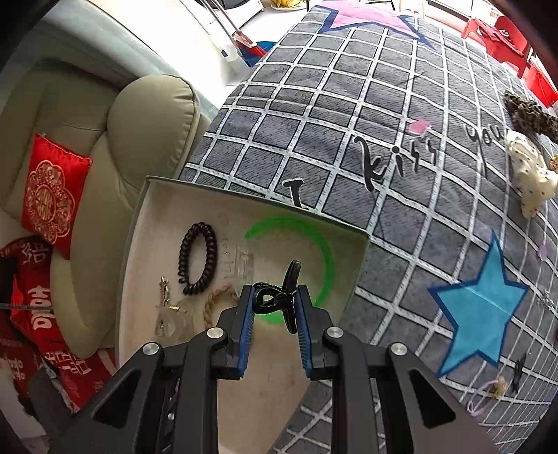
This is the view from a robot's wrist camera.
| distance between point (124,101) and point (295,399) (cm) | 72.4 |
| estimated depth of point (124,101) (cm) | 39.8 |
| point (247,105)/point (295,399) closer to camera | point (295,399) |
